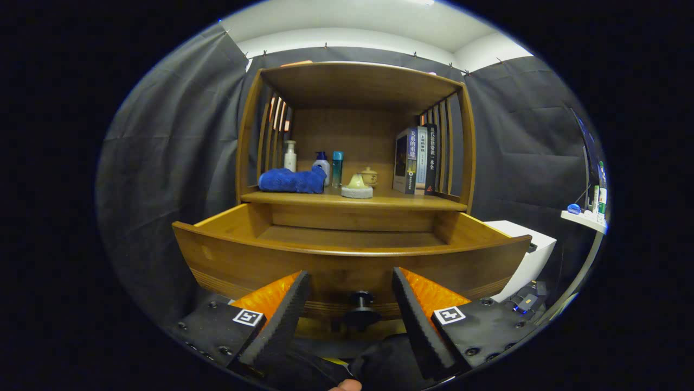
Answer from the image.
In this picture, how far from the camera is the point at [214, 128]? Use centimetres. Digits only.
70.3
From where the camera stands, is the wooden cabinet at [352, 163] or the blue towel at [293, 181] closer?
blue towel
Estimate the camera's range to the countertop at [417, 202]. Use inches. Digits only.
15.3
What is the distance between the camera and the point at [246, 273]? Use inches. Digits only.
5.9
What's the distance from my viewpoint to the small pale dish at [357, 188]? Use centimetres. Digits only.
40.5
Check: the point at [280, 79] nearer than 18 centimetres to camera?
no
